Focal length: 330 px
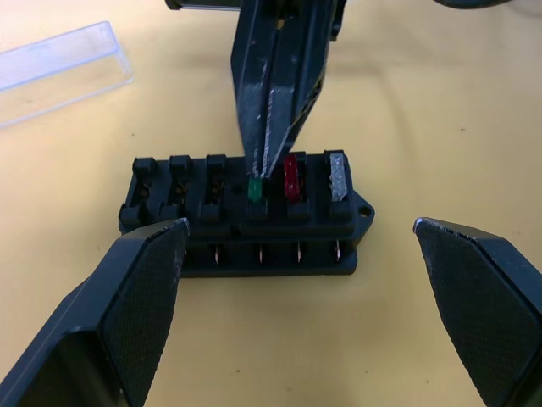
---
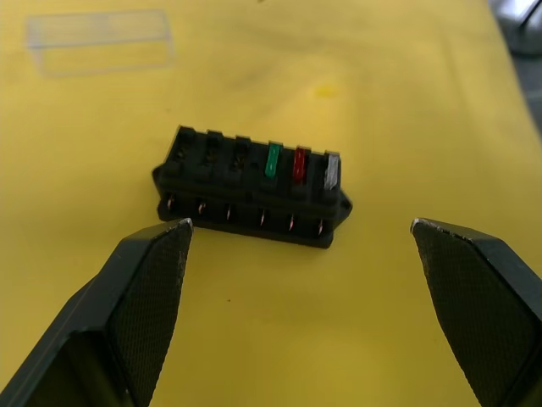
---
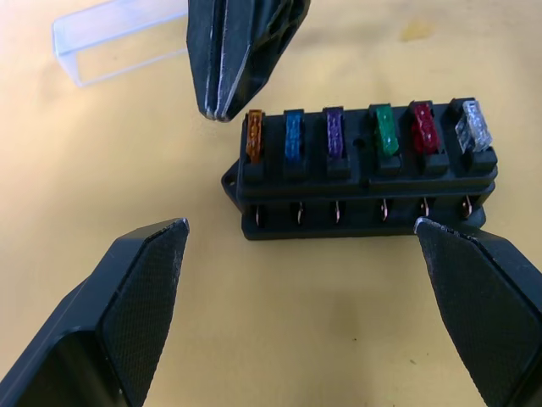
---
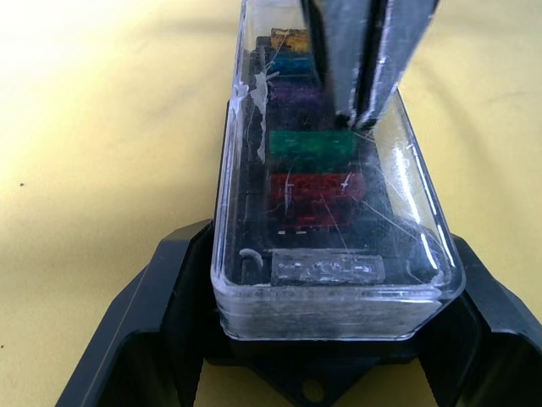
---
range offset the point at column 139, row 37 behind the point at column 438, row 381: 105 millimeters
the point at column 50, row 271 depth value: 98 millimeters
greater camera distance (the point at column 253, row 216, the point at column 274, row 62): the point at column 274, row 62
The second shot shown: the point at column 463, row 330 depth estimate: 76 millimeters
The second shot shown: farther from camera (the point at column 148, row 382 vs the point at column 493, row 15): the point at column 493, row 15
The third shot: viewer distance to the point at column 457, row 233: 81 millimeters
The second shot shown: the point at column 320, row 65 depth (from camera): 253 millimeters
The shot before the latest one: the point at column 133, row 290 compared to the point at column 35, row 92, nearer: the point at column 133, row 290
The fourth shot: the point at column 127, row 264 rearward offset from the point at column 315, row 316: 37 millimeters
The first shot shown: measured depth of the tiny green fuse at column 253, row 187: 118 millimeters
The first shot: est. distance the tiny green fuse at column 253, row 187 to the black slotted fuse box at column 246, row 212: 9 millimeters
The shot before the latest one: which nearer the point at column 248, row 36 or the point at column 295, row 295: the point at column 248, row 36
